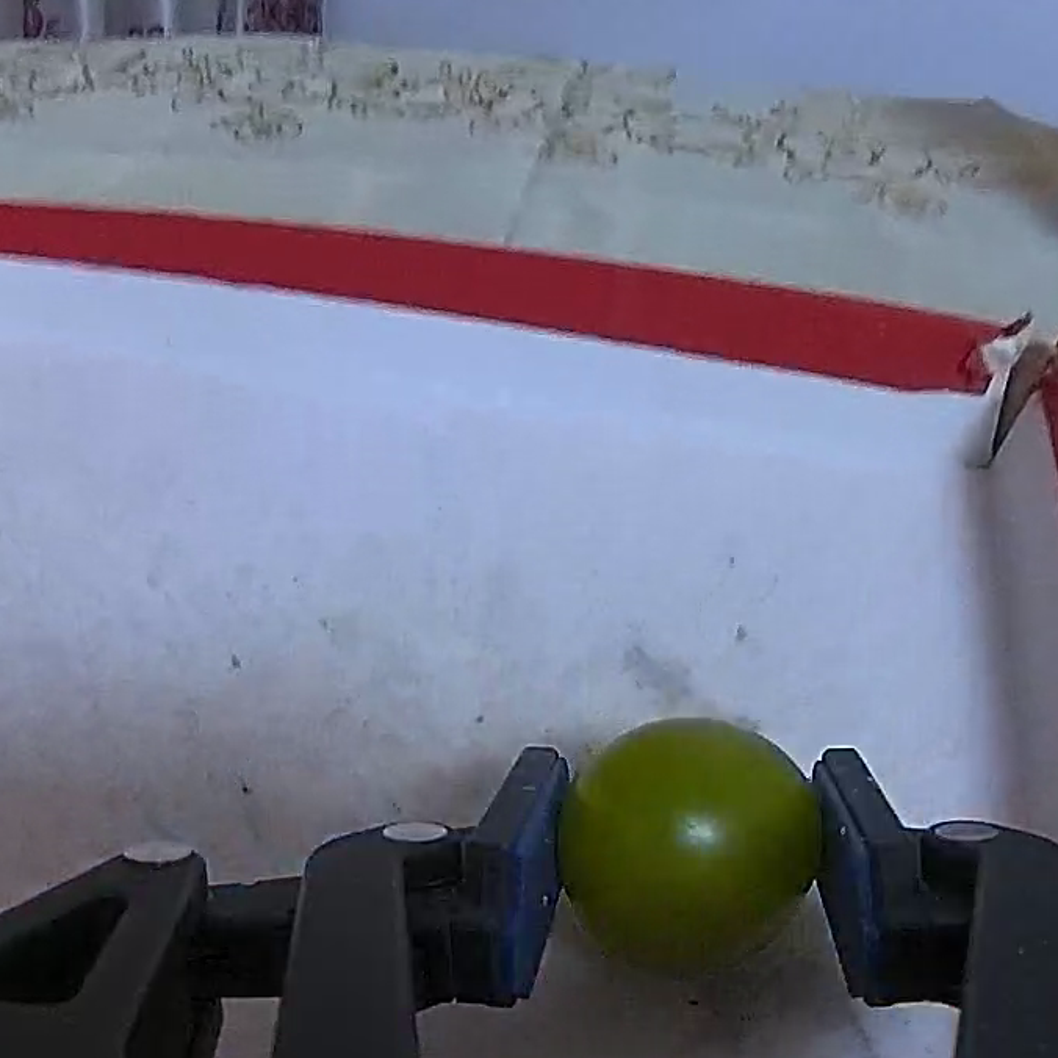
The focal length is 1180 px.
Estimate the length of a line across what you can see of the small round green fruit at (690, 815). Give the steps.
Physical size ≈ 2.9 cm
Edges: (690, 719), (690, 974)
Size in pixels = 974 − 719 = 255 px
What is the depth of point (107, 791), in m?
0.16
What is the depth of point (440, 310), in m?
0.25
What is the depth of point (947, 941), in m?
0.09
